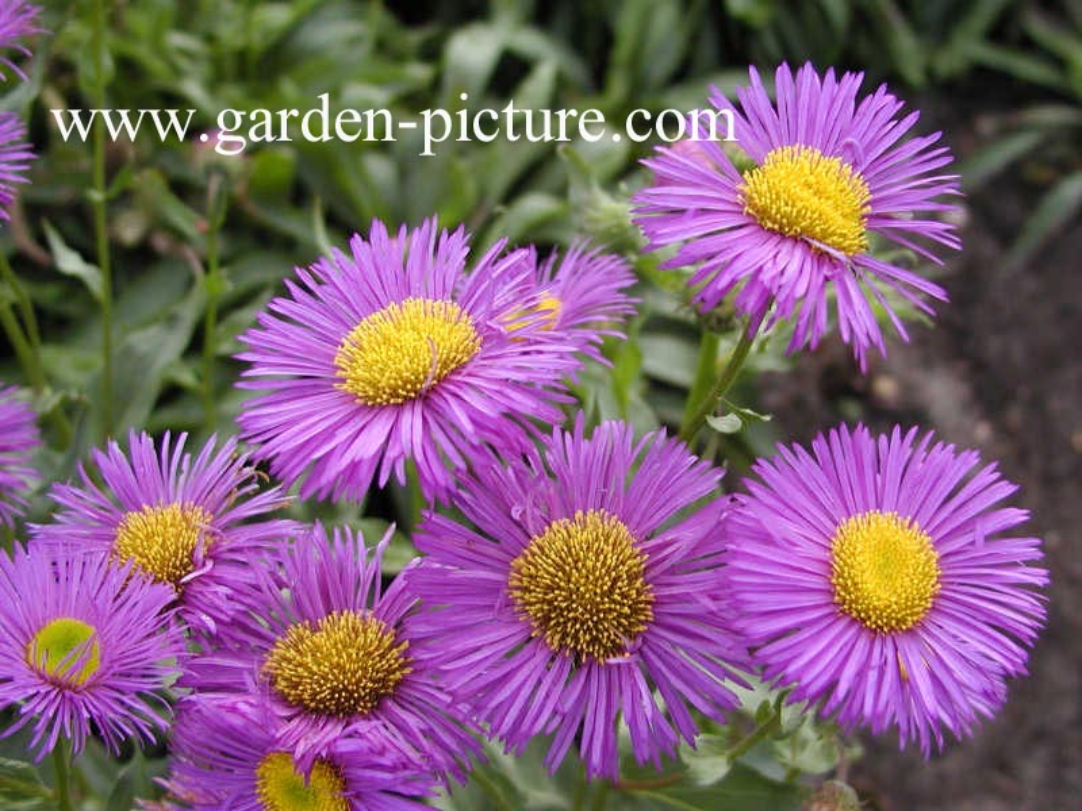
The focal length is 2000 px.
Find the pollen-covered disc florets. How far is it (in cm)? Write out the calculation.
Position in the image: (583, 585)
Edges: (552, 522), (618, 654)
Apparent span = √((618 - 552)² + (654 - 522)²) = 148 px
Real span ≈ 1.8 cm
Distance = focal length · real span / apparent span = 2000 · 1.8 / 148 = 24.3 cm
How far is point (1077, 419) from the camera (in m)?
0.468
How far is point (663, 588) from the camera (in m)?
0.246
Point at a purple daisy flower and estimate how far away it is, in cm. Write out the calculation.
Position in the image: (583, 595)
Edges: (559, 430), (613, 776)
Apparent span = √((613 - 559)² + (776 - 430)²) = 350 px
Real span ≈ 4.3 cm
Distance = focal length · real span / apparent span = 2000 · 4.3 / 350 = 24.6 cm
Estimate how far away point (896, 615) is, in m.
0.240
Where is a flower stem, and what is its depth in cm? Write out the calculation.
Position in the image: (211, 304)
Edges: (208, 431), (217, 175)
Apparent span = √((217 - 208)² + (431 - 175)²) = 256 px
Real span ≈ 4.3 cm
Distance = focal length · real span / apparent span = 2000 · 4.3 / 256 = 33.6 cm
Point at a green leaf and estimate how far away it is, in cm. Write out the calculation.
Position in the image: (153, 357)
Edges: (118, 427), (198, 285)
Apparent span = √((198 - 118)² + (427 - 285)²) = 163 px
Real span ≈ 3.0 cm
Distance = focal length · real span / apparent span = 2000 · 3.0 / 163 = 36.8 cm
